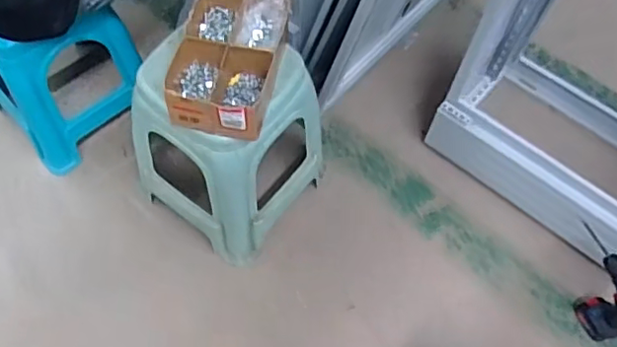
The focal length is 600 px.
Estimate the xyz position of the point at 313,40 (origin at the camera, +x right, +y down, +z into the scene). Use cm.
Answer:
(1.0, -34.0, 154.8)

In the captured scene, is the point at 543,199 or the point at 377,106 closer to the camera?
the point at 543,199

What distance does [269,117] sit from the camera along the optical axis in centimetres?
120.1

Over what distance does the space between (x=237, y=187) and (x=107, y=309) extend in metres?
0.488

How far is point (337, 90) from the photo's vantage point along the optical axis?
161.9cm

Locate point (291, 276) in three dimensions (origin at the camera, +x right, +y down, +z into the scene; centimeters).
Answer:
(-4.3, 25.6, 147.6)

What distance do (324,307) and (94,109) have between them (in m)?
0.785

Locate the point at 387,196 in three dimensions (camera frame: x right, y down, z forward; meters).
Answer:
(0.203, 0.061, 1.580)

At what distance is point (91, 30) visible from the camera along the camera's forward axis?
1334 mm

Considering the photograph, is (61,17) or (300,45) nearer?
(61,17)

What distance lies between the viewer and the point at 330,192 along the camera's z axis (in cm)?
157.4

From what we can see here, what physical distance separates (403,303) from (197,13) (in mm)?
828

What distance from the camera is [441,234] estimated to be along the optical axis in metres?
1.543

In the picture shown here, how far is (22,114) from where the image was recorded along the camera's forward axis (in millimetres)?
1448

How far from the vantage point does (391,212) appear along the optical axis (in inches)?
61.41

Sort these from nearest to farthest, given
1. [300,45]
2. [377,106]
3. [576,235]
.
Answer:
[576,235]
[300,45]
[377,106]

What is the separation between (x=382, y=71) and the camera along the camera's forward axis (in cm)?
176.0

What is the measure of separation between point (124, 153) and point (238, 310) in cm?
53.6

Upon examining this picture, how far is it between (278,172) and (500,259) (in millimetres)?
618

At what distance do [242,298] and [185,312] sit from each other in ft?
0.466

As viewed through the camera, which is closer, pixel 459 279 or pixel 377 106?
pixel 459 279

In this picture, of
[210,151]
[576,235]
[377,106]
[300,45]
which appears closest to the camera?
[210,151]

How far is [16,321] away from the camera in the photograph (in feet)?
4.642
